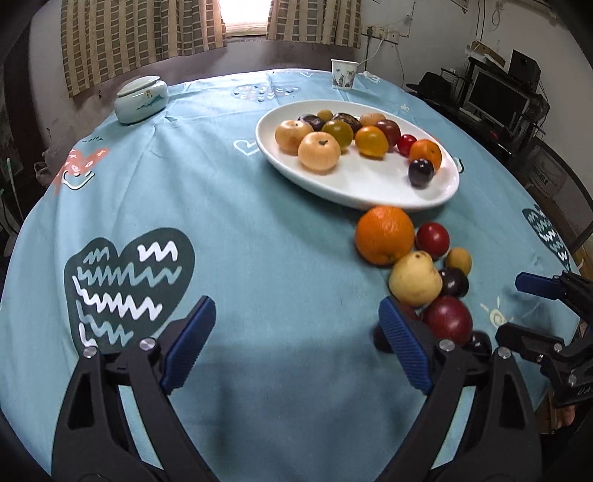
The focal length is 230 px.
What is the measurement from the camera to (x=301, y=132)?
0.765ft

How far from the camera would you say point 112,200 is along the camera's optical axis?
0.20 meters

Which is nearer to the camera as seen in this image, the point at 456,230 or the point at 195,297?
the point at 195,297

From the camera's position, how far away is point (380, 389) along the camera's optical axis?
10.9cm

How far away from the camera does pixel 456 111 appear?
836mm

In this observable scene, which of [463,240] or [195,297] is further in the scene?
[463,240]

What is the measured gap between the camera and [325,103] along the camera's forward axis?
1.049ft

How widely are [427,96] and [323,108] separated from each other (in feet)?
3.63

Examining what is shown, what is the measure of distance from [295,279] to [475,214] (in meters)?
0.24

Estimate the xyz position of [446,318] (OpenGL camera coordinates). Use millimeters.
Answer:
(94, -52, -113)

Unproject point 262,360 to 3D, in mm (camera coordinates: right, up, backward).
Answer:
(-20, -75, -121)

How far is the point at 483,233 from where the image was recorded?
0.20 metres

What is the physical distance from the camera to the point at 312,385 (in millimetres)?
113

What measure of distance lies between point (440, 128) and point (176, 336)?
1.750ft

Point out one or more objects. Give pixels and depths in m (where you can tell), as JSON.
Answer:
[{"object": "tablecloth", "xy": [259, 241], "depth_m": 0.180}, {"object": "white plate", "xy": [356, 189]}, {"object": "big orange", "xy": [384, 234], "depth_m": 0.147}]

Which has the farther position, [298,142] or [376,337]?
[298,142]

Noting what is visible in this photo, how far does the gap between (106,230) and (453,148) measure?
53.4 cm

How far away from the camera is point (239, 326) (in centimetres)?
13.4
